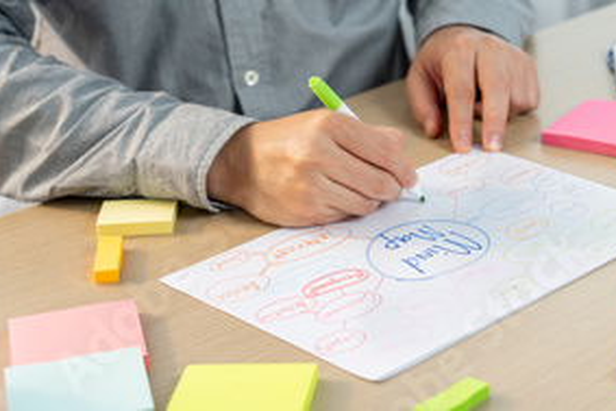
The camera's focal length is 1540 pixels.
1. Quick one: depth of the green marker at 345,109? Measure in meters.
1.003 m
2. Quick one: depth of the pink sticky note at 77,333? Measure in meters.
0.846 m
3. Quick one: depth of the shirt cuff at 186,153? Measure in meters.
0.971 m
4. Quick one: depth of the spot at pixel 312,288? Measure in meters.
0.882 m
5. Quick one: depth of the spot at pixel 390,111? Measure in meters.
1.136 m
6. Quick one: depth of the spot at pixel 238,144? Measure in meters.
0.987 m
